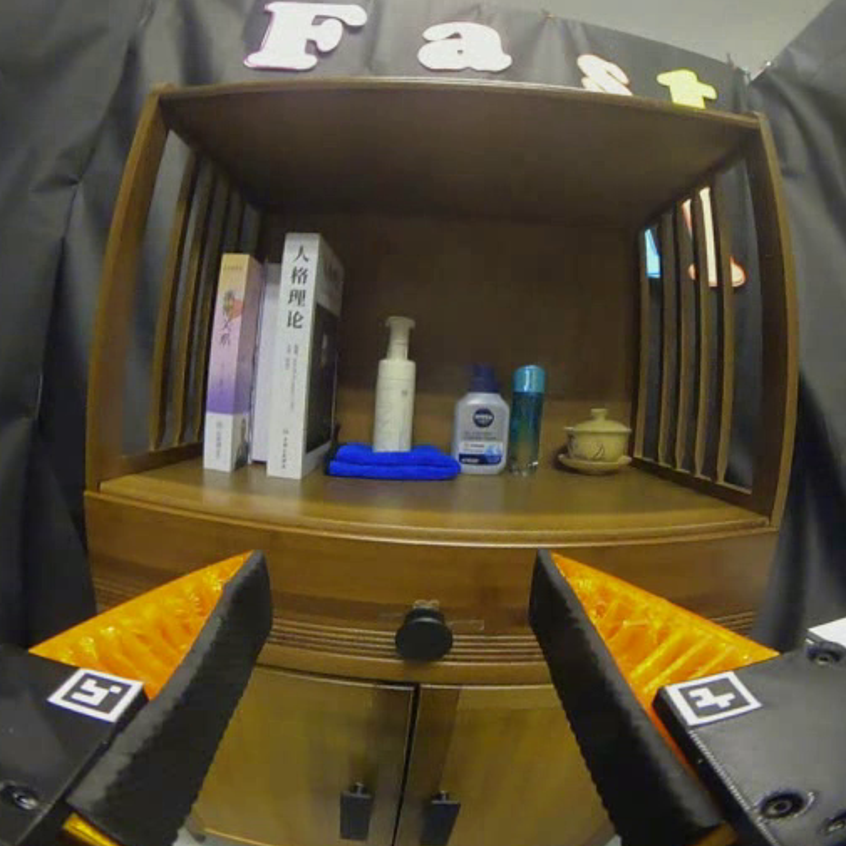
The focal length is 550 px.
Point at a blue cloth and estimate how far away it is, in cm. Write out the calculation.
Location: (392, 463)
Endpoints: (331, 460), (461, 465)
Size in pixels = √((461 − 331)² + (465 − 460)²) = 130 px
Physical size ≈ 13.4 cm
Distance from the camera = focal length × physical size ÷ size in pixels = 550 × 13.4 ÷ 130 = 56.7 cm
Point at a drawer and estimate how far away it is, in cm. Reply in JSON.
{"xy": [354, 573], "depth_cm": 34.5}
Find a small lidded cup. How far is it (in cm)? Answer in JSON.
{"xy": [597, 439], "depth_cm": 60.3}
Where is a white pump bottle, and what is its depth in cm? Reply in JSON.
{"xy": [397, 386], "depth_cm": 61.4}
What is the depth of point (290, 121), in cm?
45.7
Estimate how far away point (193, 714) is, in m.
0.072
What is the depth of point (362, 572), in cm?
34.5
